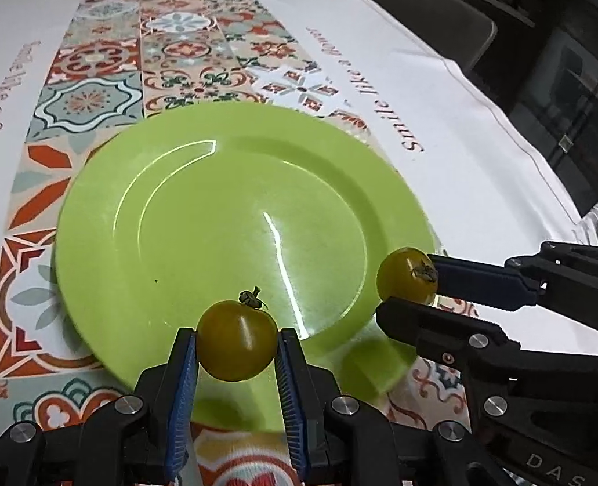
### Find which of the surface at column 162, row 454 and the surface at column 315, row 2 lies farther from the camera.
the surface at column 315, row 2

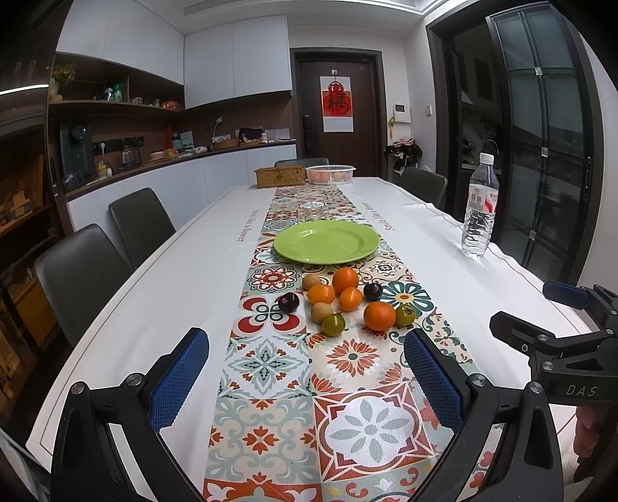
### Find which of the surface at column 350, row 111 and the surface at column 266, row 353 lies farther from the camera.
the surface at column 350, row 111

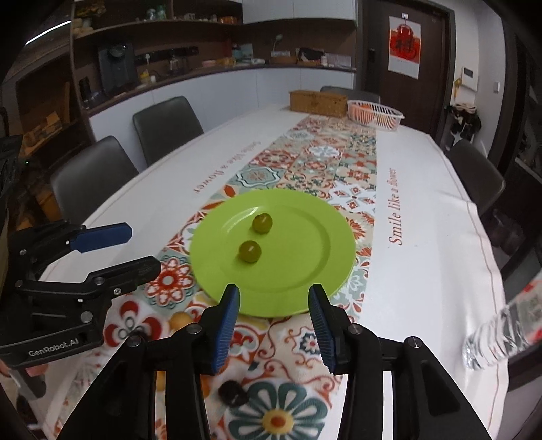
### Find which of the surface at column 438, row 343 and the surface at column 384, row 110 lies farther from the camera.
the surface at column 384, row 110

